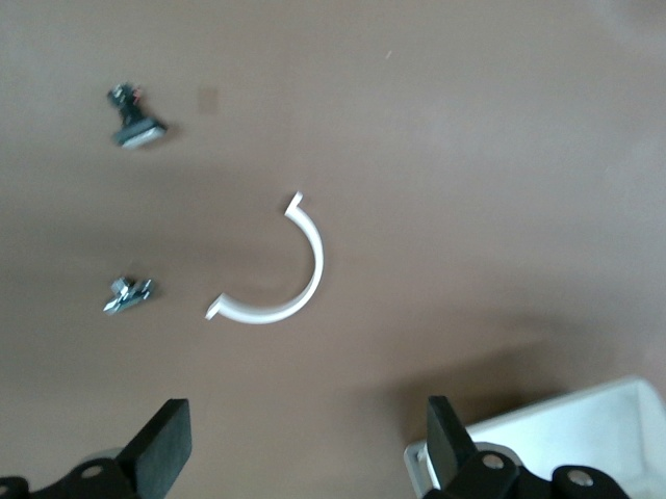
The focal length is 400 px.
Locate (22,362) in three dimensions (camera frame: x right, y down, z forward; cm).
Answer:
(-41.9, 14.5, 53.4)

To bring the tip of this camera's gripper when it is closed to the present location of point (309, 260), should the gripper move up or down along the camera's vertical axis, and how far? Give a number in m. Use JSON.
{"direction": "up", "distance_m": 0.054}

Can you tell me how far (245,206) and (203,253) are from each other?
0.082m

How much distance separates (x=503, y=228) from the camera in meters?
0.535

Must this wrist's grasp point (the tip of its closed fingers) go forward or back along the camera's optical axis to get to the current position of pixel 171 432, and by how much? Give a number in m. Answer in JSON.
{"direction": "back", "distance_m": 0.031}

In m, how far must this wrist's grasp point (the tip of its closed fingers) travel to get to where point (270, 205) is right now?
0.368

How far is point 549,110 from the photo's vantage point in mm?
499

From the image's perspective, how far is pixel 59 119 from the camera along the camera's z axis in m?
0.458

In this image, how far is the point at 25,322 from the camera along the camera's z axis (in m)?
0.519

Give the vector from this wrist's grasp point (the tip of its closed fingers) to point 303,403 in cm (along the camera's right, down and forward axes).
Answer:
(-3.8, 15.6, 42.1)

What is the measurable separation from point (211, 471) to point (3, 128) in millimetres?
530

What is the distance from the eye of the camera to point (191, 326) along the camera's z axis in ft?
1.769

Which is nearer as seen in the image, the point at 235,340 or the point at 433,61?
the point at 433,61

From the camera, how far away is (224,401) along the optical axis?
574 millimetres

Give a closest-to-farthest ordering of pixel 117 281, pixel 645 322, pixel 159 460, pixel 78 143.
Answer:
pixel 159 460, pixel 78 143, pixel 117 281, pixel 645 322

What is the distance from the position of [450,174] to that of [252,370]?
0.376 meters

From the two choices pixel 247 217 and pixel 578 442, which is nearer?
pixel 247 217

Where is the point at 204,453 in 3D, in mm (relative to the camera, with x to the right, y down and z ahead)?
(-196, 297, 595)

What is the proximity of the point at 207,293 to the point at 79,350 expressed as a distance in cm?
19.2

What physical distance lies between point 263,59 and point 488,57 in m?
0.265

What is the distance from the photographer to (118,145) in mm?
470

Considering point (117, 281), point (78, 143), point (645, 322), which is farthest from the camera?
point (645, 322)

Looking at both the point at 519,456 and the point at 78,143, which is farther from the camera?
the point at 519,456

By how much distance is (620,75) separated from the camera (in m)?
0.495

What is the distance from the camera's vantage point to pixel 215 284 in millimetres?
526

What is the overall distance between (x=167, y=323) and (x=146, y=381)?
0.094m

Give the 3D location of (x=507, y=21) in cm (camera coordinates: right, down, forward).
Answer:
(20.0, -27.3, 46.8)
